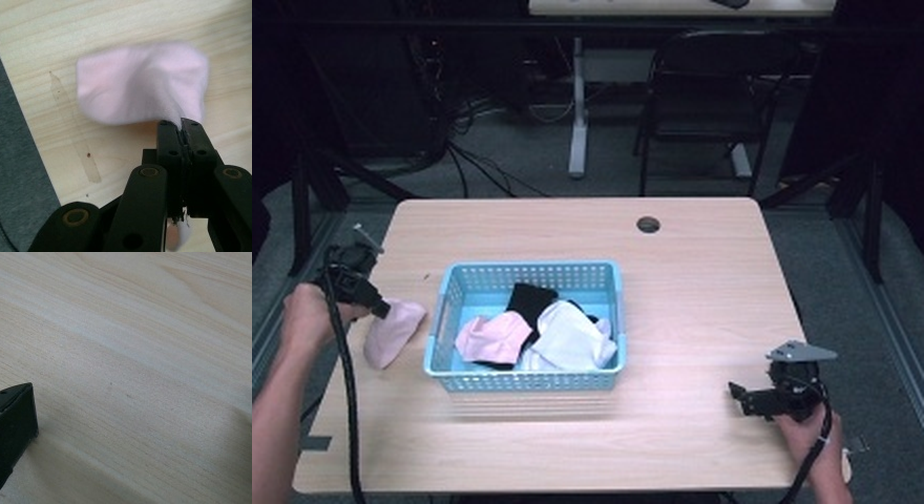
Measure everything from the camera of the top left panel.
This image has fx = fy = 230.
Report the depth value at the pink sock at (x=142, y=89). 0.152 m
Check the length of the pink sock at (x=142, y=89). 0.094 m
